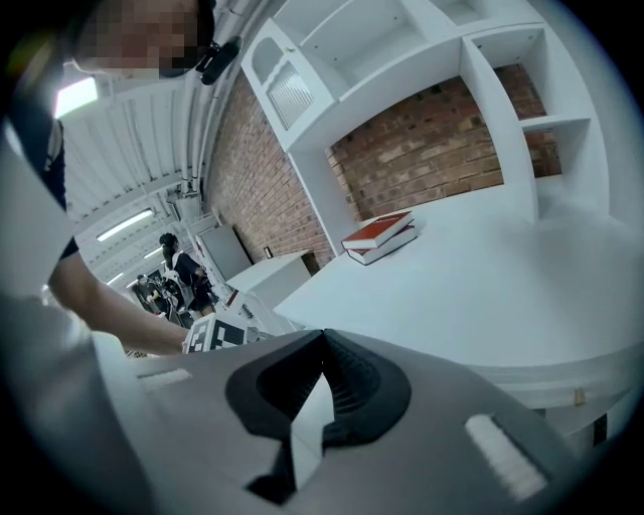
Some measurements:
1. Tell me which of pixel [336, 242] and pixel [266, 180] is more distant from the lens.
pixel [266, 180]
2. Tell me which of pixel [225, 326] and the red book at [378, 234] is more distant from the lens.
the red book at [378, 234]
3. Tell me which of the brick wall at [424, 151] and pixel [287, 239] is more distant from the lens.
pixel [287, 239]
4. Tell me which of pixel [261, 162] and pixel [200, 161] is more distant from the lens.
pixel [200, 161]
5. For the log: distance between the brick wall at [424, 151] and the red book at [378, 234], in cm?
around 45 cm
6. What's the spatial distance between pixel [287, 239] and pixel [412, 258], in cm?
around 122 cm
7. i need the depth for pixel [412, 258]
Give it in cm.
around 37 cm
